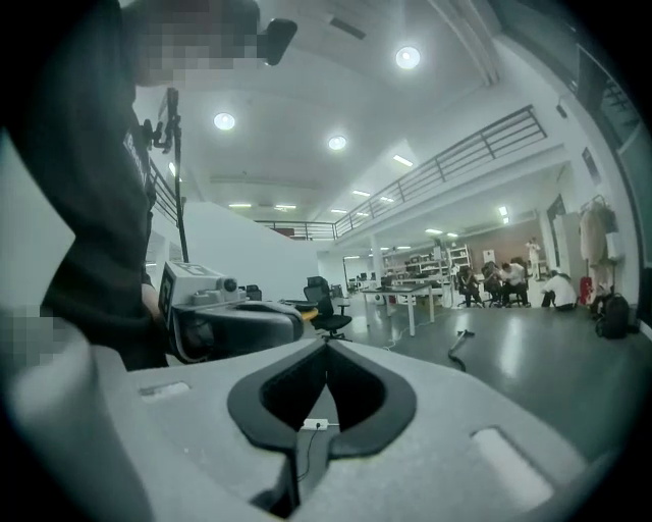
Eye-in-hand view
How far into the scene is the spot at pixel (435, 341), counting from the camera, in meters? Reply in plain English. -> The spot at pixel (435, 341) lies at roughly 1.736 meters from the camera.
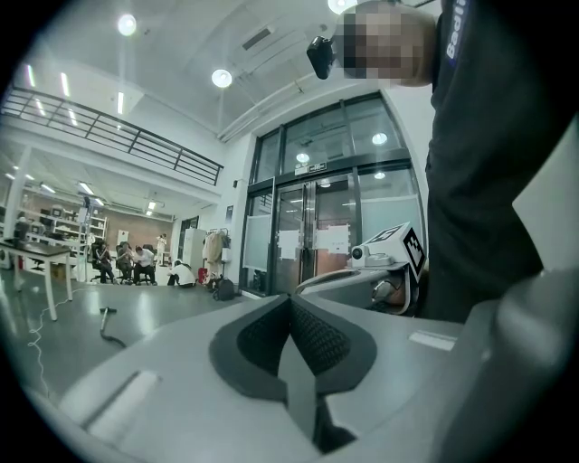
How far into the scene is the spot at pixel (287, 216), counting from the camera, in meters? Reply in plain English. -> The spot at pixel (287, 216) lies at roughly 2.659 meters from the camera.
